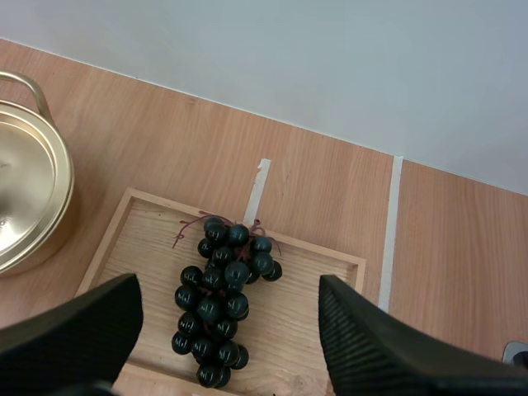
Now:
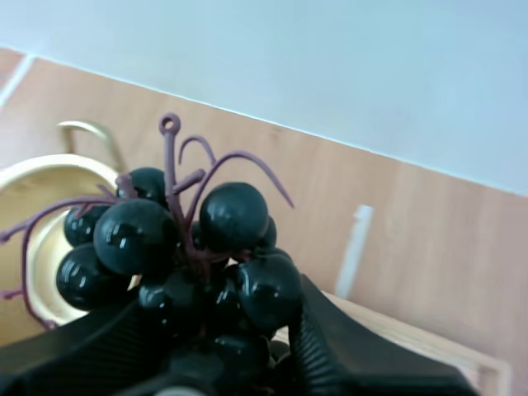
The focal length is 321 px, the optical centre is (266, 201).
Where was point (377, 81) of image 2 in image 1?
[266, 53]
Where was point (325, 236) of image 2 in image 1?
[234, 182]
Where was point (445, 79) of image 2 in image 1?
[311, 52]
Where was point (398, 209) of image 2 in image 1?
[290, 160]
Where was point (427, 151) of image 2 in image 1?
[309, 115]
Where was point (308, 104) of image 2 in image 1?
[217, 74]
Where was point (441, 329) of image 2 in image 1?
[323, 245]
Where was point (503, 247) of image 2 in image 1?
[364, 186]
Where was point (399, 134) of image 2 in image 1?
[287, 100]
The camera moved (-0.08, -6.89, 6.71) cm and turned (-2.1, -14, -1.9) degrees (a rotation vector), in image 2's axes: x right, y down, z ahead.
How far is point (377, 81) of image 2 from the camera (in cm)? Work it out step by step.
Match in image 1: (266, 53)
Lens distortion: small
With the camera's turn undone = (266, 53) rotated by (2.1, 14, 1.9) degrees = (352, 35)
Shift in y = 35 - 81 = -46 px
Pixels from centre = 35 - 201 = -166 px
Depth = (focal length * move down - pixels from centre * move ahead) / shift = (321 * (-6.89) - (-166) * 6.71) / (-46) = (-2211.69 - (-1113.86)) / (-46) = -1097.83 / (-46) = 23.9 cm
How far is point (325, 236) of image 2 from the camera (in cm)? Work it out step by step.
Match in image 1: (234, 182)
Lens distortion: small
With the camera's turn undone = (234, 182) rotated by (2.1, 14, 1.9) degrees = (314, 170)
Shift in y = 170 - 236 = -66 px
Pixels from centre = 170 - 201 = -31 px
Depth = (focal length * move down - pixels from centre * move ahead) / shift = (321 * (-6.89) - (-31) * 6.71) / (-66) = (-2211.69 - (-208.01)) / (-66) = -2003.68 / (-66) = 30.4 cm
